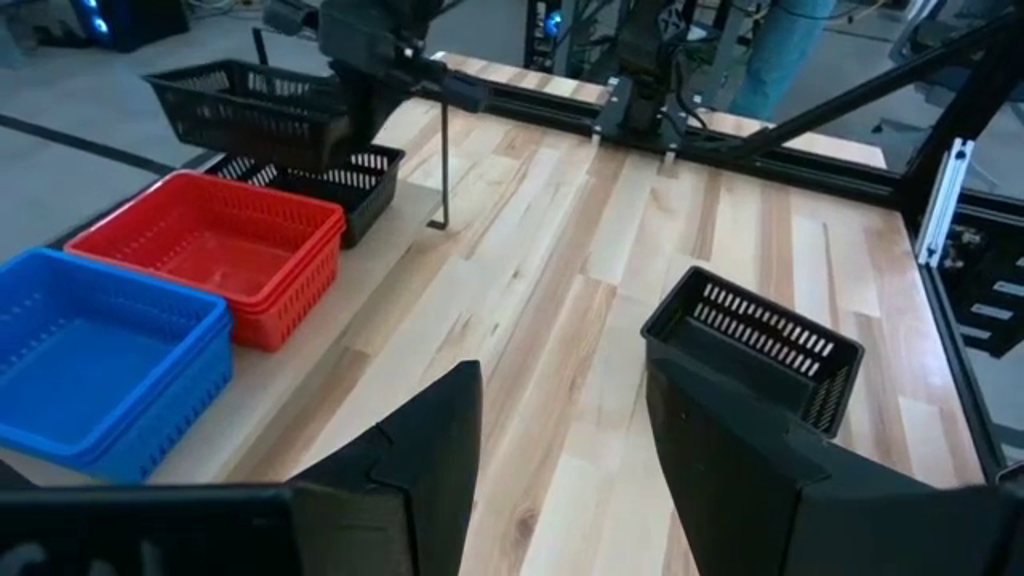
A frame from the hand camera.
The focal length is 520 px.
In the real scene, the black basket at (716, 327) and the red basket at (236, 239) are separated by 456 millimeters, point to point.
The black basket at (716, 327) lies at roughly 508 millimeters from the camera.
Edge to edge, the black basket at (716, 327) spans 79 millimeters.
